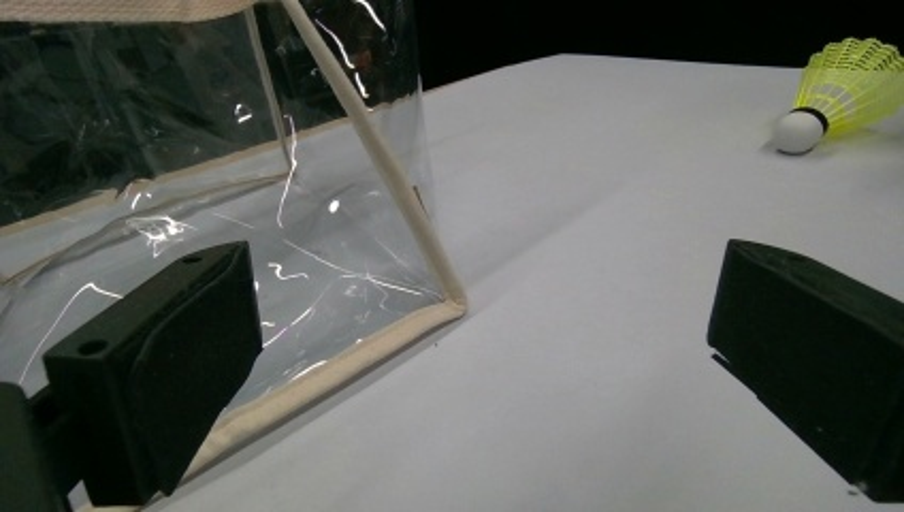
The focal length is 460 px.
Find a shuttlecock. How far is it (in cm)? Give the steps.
Location: (851, 80)
Edges: (818, 53), (851, 130)
Size in the image = √((851 - 818)² + (130 - 53)²) = 84 px
Real size ≈ 6.0 cm
Distance = focal length · real size / size in the image = 460 · 6.0 / 84 = 32.9 cm
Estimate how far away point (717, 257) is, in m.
0.229
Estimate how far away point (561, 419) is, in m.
0.160
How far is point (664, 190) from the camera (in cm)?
29.3
